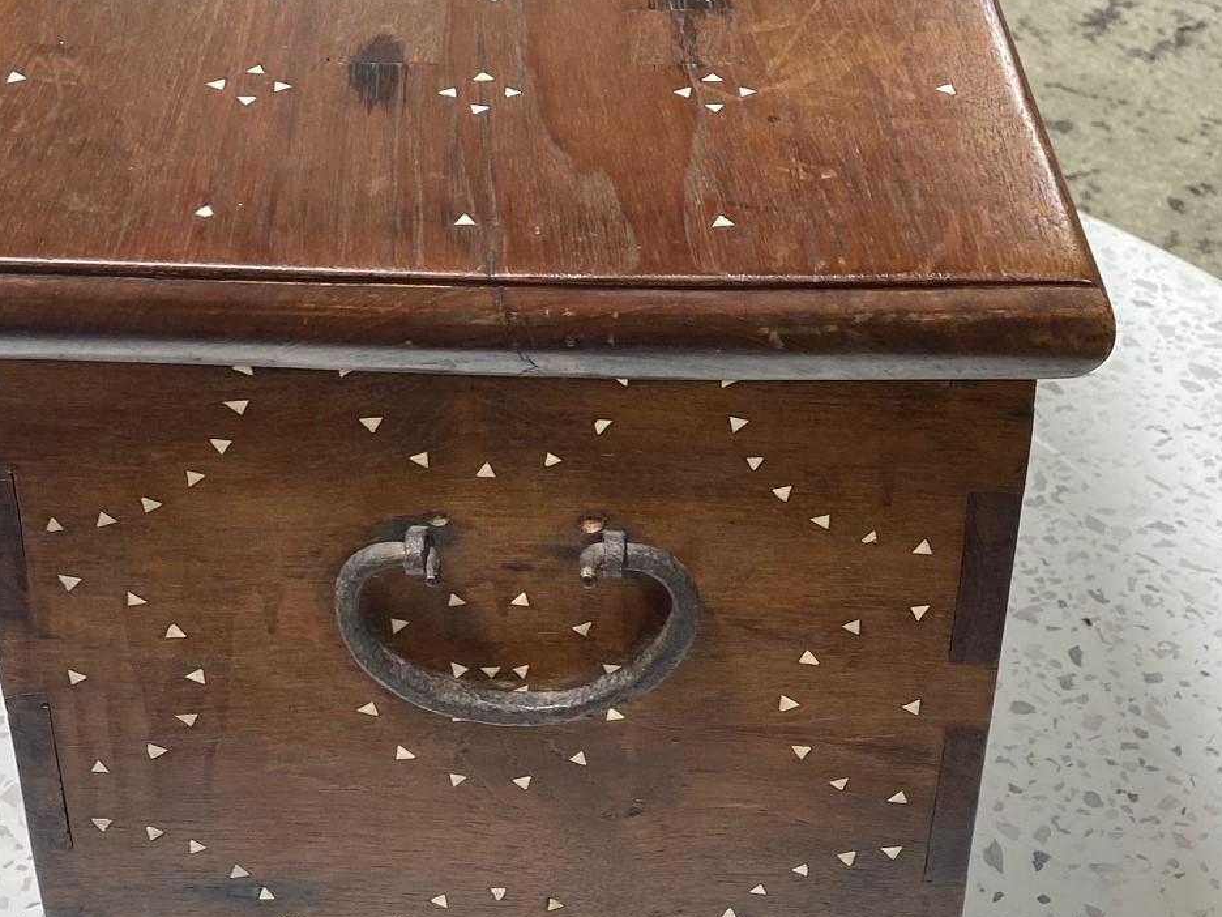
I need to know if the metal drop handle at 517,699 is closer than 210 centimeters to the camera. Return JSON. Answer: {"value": true}
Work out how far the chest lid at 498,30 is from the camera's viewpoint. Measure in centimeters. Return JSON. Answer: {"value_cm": 103.7}
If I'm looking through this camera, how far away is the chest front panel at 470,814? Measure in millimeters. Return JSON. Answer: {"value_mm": 995}
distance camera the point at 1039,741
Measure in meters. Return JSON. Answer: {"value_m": 1.282}
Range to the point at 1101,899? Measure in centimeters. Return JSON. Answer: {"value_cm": 119.7}
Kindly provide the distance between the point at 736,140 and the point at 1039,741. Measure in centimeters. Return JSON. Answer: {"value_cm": 42.9}
